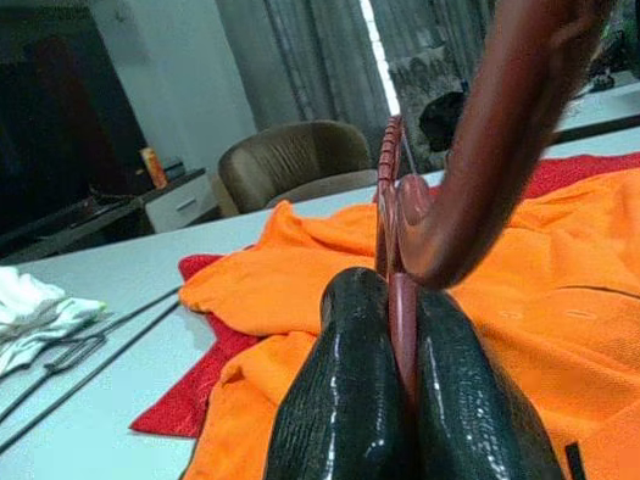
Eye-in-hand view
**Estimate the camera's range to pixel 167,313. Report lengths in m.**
Roughly 0.638 m.

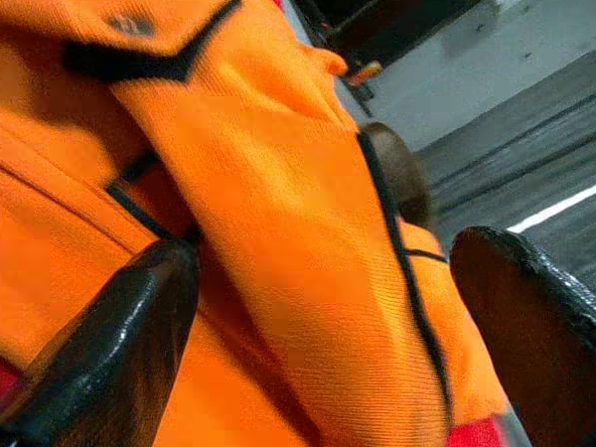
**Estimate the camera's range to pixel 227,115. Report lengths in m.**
Roughly 0.114 m.

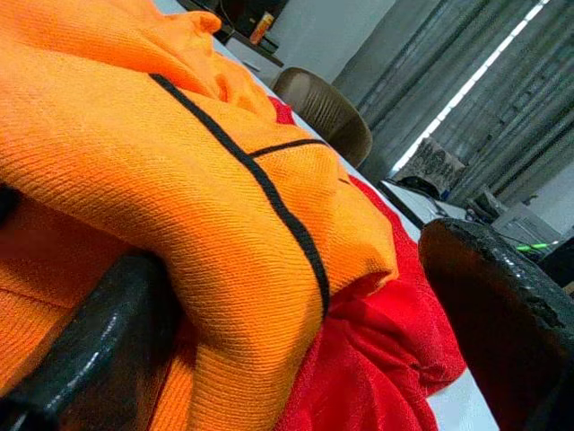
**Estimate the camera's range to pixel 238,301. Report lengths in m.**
Roughly 0.075 m.

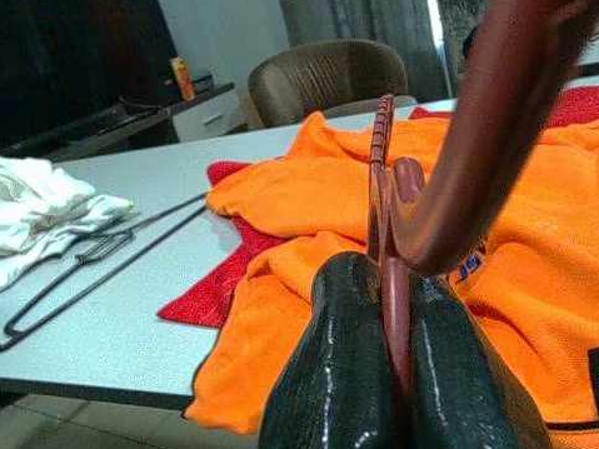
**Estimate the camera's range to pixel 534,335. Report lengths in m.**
Roughly 0.222 m.

